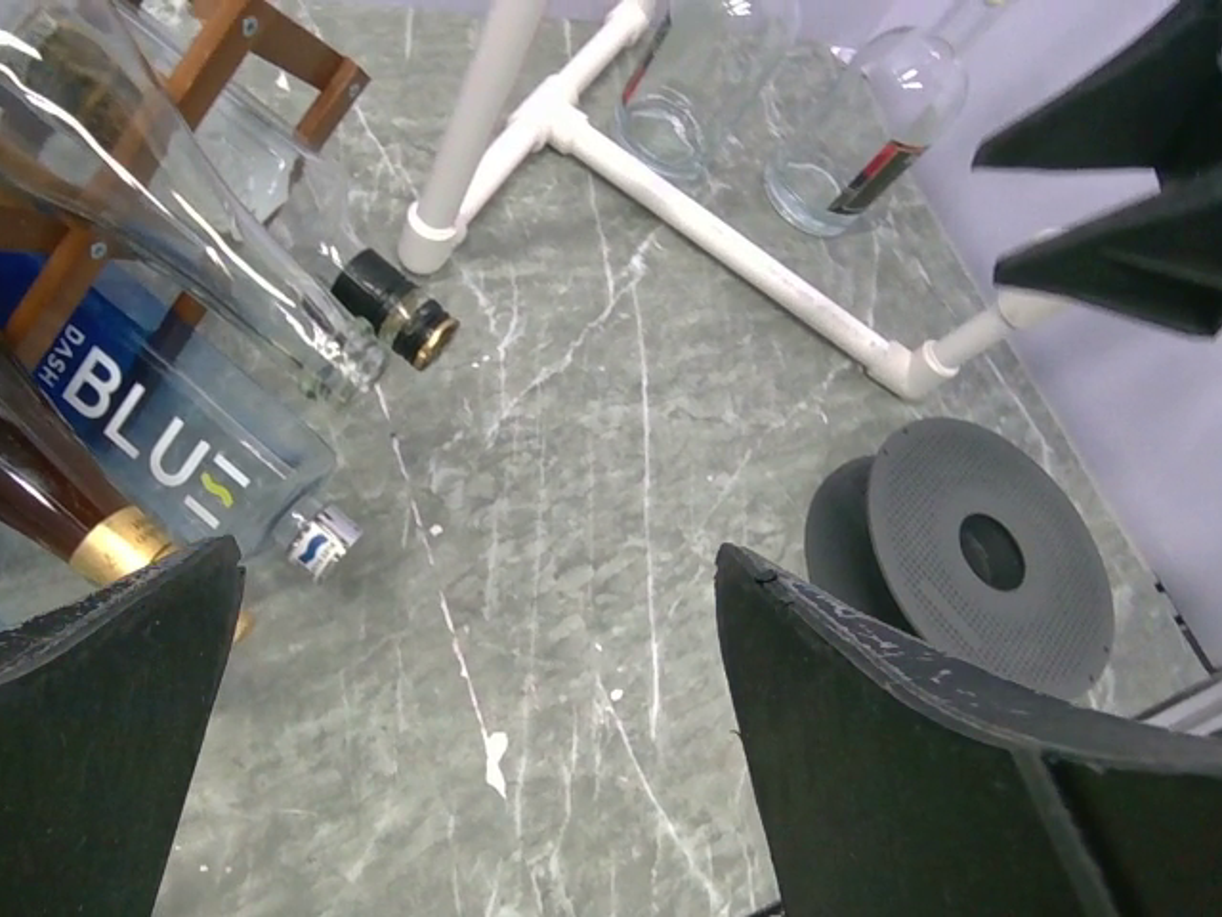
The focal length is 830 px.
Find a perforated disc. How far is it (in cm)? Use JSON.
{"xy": [980, 535], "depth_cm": 55.3}
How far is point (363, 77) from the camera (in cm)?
40.2
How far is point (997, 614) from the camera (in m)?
0.52
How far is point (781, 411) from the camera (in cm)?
62.1
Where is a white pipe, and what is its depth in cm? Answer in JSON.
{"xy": [491, 62], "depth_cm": 41.2}
